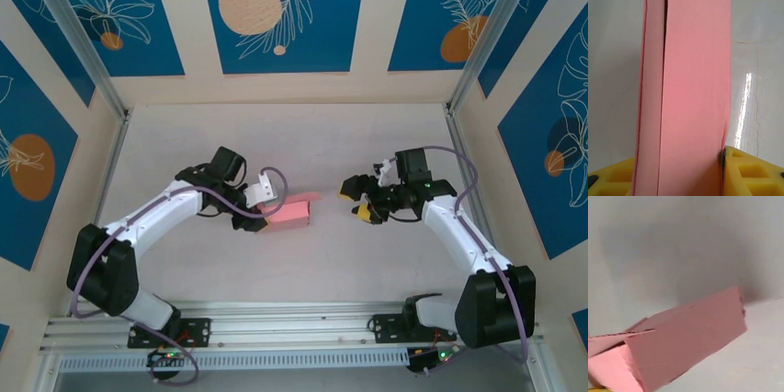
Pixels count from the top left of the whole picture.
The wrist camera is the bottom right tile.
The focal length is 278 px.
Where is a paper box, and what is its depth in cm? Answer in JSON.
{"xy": [671, 345], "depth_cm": 18.9}
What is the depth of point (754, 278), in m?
0.25
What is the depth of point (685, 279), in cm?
33.7
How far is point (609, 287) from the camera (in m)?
0.55
